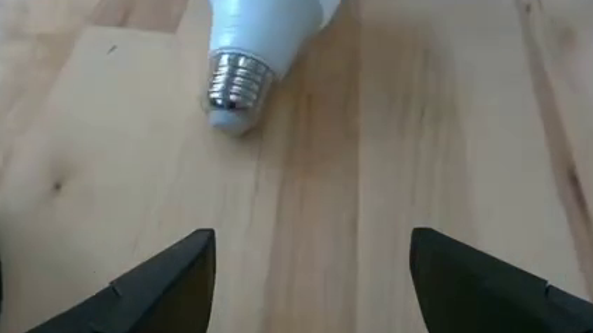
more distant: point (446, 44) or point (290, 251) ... point (446, 44)
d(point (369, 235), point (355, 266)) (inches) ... 0.5
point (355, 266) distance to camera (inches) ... 6.0
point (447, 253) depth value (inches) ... 3.6
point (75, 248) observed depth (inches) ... 5.8
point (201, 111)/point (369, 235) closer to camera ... point (369, 235)
